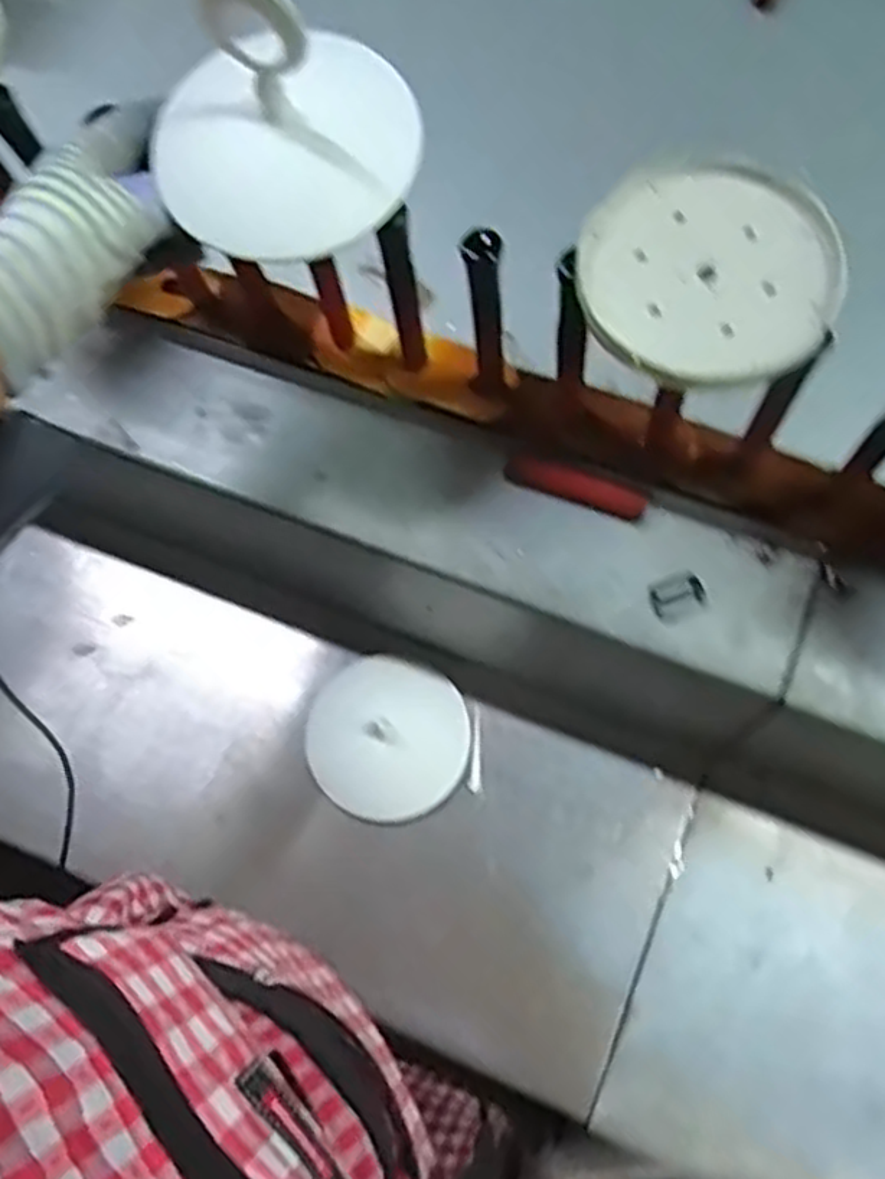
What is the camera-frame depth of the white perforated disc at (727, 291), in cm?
39.8
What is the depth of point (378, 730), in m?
0.682
